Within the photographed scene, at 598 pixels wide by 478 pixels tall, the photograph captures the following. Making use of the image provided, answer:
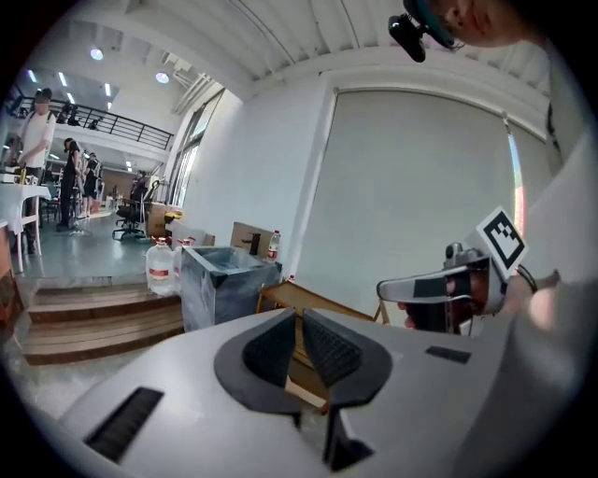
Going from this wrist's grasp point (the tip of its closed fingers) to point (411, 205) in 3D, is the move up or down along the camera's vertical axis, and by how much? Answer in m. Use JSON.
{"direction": "up", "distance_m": 0.283}

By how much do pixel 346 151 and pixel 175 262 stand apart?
1887 mm

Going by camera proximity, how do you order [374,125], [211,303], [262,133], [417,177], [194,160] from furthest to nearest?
[194,160]
[262,133]
[374,125]
[417,177]
[211,303]

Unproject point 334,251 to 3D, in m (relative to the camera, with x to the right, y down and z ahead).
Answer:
(0.275, 0.096, 1.061)

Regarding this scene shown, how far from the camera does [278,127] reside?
112.9cm

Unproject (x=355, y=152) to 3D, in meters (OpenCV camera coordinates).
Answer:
(0.457, -0.702, 0.996)

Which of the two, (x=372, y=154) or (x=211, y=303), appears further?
(x=372, y=154)

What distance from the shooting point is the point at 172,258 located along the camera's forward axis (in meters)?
1.08

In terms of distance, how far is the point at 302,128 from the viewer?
3.300ft

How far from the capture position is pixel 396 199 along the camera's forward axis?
86.0 cm

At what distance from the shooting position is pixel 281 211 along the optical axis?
3.505ft

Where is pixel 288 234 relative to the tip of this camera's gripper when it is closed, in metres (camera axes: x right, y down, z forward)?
(-0.087, -0.085, 0.921)

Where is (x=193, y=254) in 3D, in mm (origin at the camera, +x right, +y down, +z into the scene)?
(-629, 92, 731)

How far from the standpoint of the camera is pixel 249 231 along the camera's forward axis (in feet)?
4.04

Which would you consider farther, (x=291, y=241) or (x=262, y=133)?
(x=262, y=133)

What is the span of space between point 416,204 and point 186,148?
5.69 m

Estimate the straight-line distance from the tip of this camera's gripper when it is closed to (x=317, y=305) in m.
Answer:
0.81

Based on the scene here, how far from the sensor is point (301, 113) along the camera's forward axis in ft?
3.34

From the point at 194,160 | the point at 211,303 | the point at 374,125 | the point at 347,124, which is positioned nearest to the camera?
the point at 211,303

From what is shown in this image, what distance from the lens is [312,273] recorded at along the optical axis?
1138mm

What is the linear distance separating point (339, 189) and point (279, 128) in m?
0.83

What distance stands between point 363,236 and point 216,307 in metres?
1.00

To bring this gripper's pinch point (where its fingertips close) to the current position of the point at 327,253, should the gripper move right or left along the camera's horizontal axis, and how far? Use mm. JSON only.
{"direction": "right", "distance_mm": 214}

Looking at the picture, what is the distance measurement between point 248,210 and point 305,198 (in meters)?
0.56

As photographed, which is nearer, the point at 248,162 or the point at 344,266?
the point at 344,266

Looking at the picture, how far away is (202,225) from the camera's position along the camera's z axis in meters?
1.73

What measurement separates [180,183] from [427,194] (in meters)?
5.16
